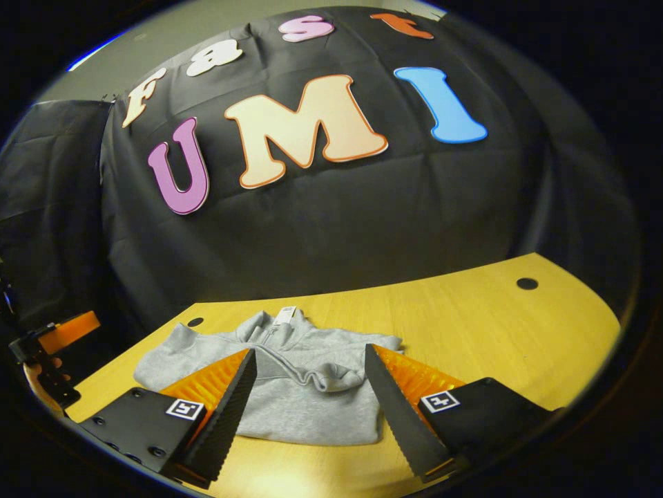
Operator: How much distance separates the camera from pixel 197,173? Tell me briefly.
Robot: The camera is 52.9cm from pixel 197,173.
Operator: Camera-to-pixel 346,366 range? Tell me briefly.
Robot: The camera is 27.5cm from pixel 346,366.
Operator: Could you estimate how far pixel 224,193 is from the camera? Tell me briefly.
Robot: It's roughly 54.4cm from the lens.
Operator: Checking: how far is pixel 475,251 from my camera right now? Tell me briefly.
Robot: Close to 49.4cm.
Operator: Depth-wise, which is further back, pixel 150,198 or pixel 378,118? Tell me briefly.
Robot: I'd go with pixel 150,198.
